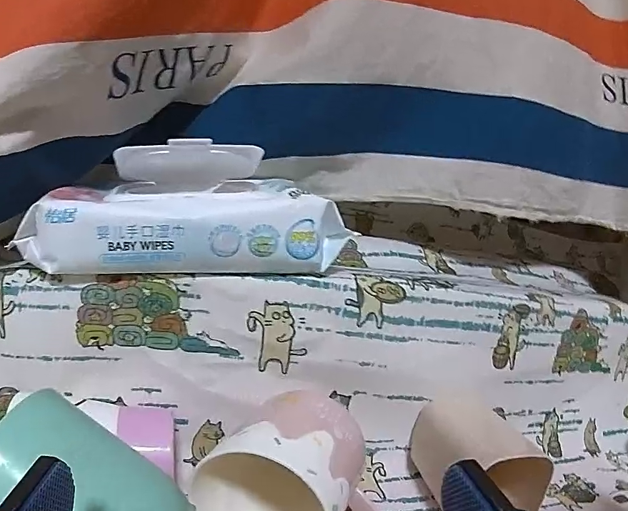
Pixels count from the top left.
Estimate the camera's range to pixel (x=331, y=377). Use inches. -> 12.1 inches
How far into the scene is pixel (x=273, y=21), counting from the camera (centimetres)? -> 35.2 centimetres
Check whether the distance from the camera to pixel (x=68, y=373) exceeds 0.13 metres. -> yes
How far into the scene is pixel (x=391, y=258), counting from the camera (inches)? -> 16.0 inches
